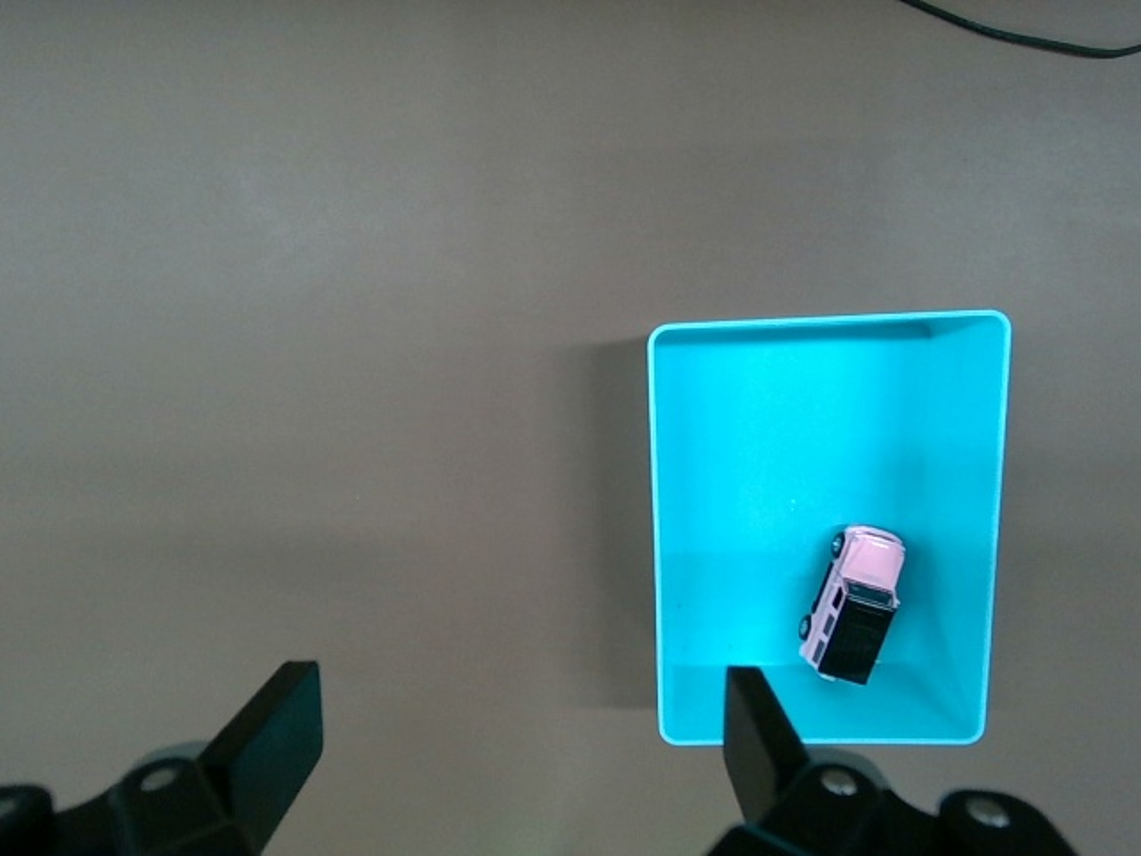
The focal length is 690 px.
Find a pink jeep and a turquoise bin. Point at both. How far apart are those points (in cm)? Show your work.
Pink jeep: pixel (853, 607), depth ~ 54.0 cm
Turquoise bin: pixel (797, 428), depth ~ 57.0 cm
Difference across the image ~ 14.4 cm
Depth difference = 57.0 - 54.0 = 3.0 cm
Straight-line distance = sqrt(difference across the image**2 + depth difference**2) = sqrt(14.4**2 + 3.0**2) = 14.7 cm
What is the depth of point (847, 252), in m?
0.54
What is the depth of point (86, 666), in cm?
66.5
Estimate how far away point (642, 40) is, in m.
0.52
